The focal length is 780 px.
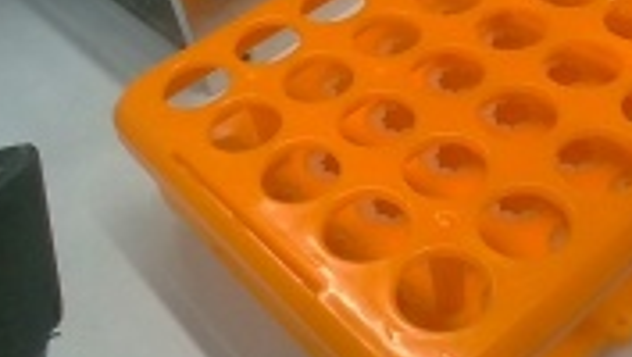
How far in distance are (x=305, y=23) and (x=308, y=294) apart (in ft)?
0.285

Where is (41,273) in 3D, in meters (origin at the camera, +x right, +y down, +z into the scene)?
(-0.030, 0.010, 0.087)

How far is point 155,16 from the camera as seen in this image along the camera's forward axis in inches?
10.80

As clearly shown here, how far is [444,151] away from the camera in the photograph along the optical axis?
17.4 cm

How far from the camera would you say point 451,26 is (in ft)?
0.648

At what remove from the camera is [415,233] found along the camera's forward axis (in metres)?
0.156

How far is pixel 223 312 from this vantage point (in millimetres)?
211

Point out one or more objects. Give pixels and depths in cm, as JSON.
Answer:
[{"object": "orange rack", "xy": [526, 112], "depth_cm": 17.9}]

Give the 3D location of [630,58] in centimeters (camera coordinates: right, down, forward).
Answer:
(7.4, -2.8, 17.9)

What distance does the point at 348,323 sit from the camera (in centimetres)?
14.4

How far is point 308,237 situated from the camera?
15.9 cm

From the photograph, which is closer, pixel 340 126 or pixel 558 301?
pixel 558 301

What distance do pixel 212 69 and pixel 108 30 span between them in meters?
0.126

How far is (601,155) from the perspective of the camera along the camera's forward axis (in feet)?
0.548

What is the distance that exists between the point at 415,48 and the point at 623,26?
0.053 meters

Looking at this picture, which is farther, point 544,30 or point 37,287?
point 544,30

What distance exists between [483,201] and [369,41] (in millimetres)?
66

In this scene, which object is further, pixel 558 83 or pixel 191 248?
pixel 191 248
